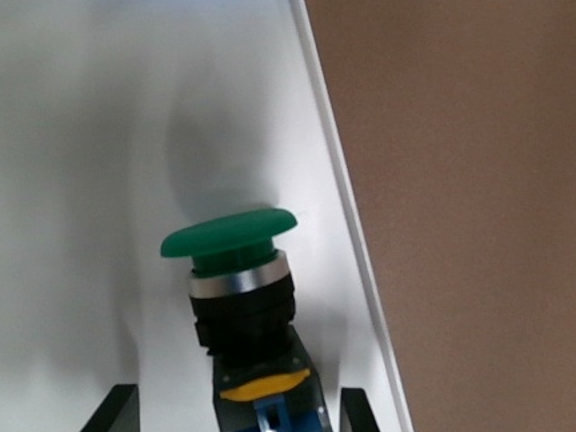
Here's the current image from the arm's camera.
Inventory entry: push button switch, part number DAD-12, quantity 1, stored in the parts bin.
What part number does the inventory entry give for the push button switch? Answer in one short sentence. The part number is DAD-12.
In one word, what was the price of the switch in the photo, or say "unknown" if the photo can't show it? Unknown
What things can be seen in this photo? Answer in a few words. A push button switch, a white tray-like surface, a brown surface and gripper tips.
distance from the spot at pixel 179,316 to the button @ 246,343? Between the spot at pixel 179,316 and the button @ 246,343, the distance is 4.9cm.
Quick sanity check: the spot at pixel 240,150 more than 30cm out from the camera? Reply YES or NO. NO
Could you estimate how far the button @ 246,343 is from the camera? The button @ 246,343 appears at a camera distance of 14.0cm.
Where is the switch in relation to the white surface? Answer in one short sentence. The switch is on or just above the white surface.
